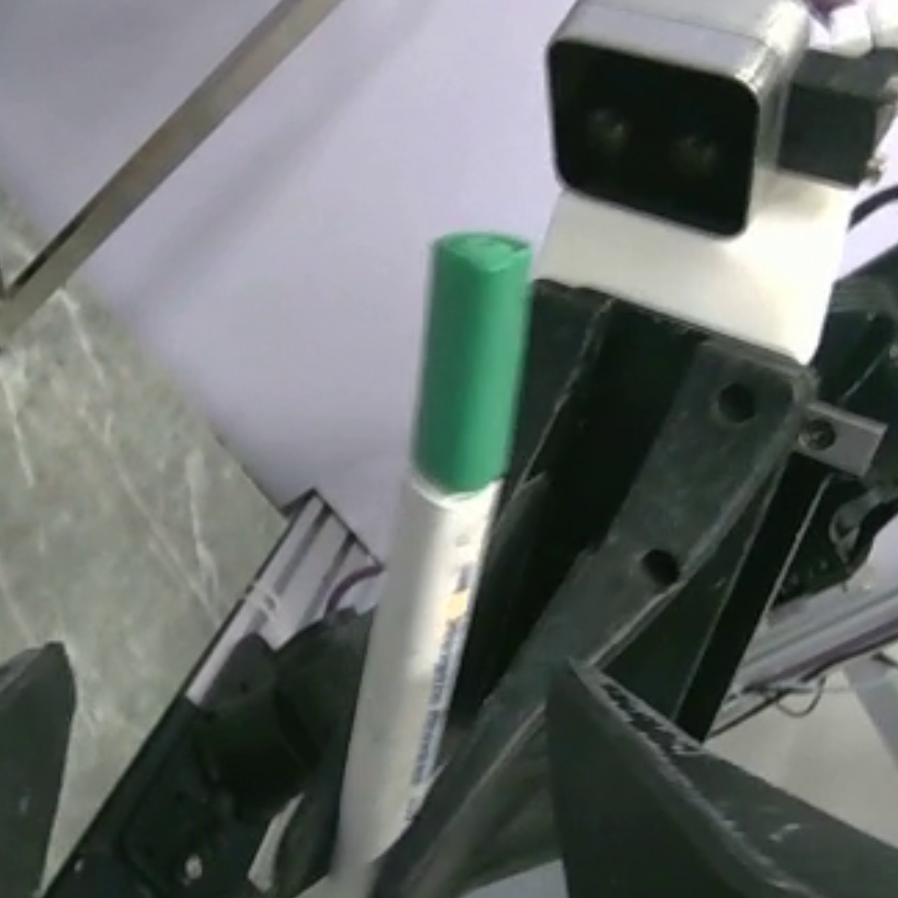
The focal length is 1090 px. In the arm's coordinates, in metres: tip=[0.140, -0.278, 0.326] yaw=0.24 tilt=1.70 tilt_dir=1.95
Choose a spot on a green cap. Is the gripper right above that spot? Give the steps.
Green cap: pixel (476, 316)
Going straight down, the gripper lands at: (309, 680)
Offset right in the image ≈ -0.023 m, after correcting for the viewing angle (in raw pixels, the point is right of the landing spot)
Offset up in the image ≈ 0.009 m
Image right, in the arm's axes = (cos(yaw), sin(yaw)) = (cos(0.24), sin(0.24)) = (0.971, 0.238)
Image up, in the arm's axes = (-sin(yaw), cos(yaw)) = (-0.238, 0.971)
Move = offset right × image right + offset up × image up = -0.023 × (0.971, 0.238) + 0.009 × (-0.238, 0.971) = (-0.024, 0.003) m
Target = tip + move = (0.140, -0.278) + (-0.024, 0.003) = (0.116, -0.275) m
Length of the move = √((-0.024)² + 0.003²) = 0.024 m
Lined up (within 0.02 m)? 0.024 ≥ 0.02, so no
